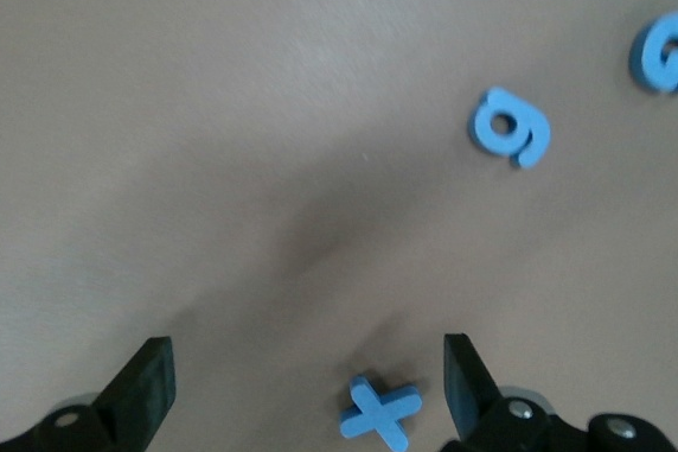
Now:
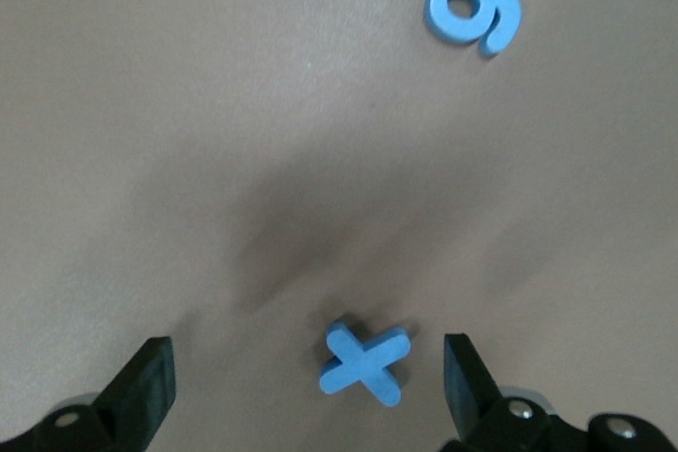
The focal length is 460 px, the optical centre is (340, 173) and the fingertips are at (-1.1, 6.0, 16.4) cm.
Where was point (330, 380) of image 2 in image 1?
[349, 426]
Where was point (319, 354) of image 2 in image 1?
[341, 402]
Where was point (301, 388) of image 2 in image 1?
[323, 429]
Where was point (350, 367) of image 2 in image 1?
[368, 417]
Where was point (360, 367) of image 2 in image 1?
[377, 418]
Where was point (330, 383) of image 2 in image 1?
[349, 429]
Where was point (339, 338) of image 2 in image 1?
[362, 392]
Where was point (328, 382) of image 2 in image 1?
[348, 428]
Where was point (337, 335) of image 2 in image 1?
[360, 388]
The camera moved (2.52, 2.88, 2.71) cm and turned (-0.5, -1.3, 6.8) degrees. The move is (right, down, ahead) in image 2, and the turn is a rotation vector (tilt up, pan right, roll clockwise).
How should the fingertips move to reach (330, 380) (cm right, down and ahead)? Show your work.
Match in image 1: (349, 426)
Lens distortion: small
Corrected for the turn = (349, 426) rotated by (0.5, 1.3, -6.8) degrees = (389, 418)
Disparity in x = 389 - 330 = 59 px
Pixels from centre = 389 - 340 = 49 px
Depth = (focal length * move right - pixels from centre * move ahead) / disparity = (460 * 2.52 - 49 * 2.71) / 59 = (1159.2 - 132.79) / 59 = 1026.41 / 59 = 17.4 cm
Right of the camera = (x - centre x) * depth / focal length = (330 - 340) * 17.4 / 460 = -0.4 cm
Down from the camera = (y - centre y) * depth / focal length = (380 - 173) * 17.4 / 460 = 7.8 cm
From the fingertips = (right, down, depth) - fingertips = (-0.4, 7.8, 17.4) - (-1.1, 6.0, 16.4) = (0.7, 1.8, 1.0) cm
Is that point where the fingertips would close? no
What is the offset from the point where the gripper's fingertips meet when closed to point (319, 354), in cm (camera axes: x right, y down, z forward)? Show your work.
Match in image 1: (341, 402)
Lens distortion: small
Corrected for the turn = (341, 402) rotated by (0.5, 1.3, -6.8) degrees = (378, 395)
Disparity in x = 378 - 319 = 59 px
Pixels from centre = 378 - 340 = 38 px
Depth = (focal length * move right - pixels from centre * move ahead) / disparity = (460 * 2.52 - 38 * 2.71) / 59 = (1159.2 - 102.98) / 59 = 1056.22 / 59 = 17.9 cm
Right of the camera = (x - centre x) * depth / focal length = (319 - 340) * 17.9 / 460 = -0.8 cm
Down from the camera = (y - centre y) * depth / focal length = (354 - 173) * 17.9 / 460 = 7.0 cm
From the fingertips = (right, down, depth) - fingertips = (-0.8, 7.0, 17.9) - (-1.1, 6.0, 16.4) = (0.3, 1.0, 1.5) cm
Is that point where the fingertips would close? maybe
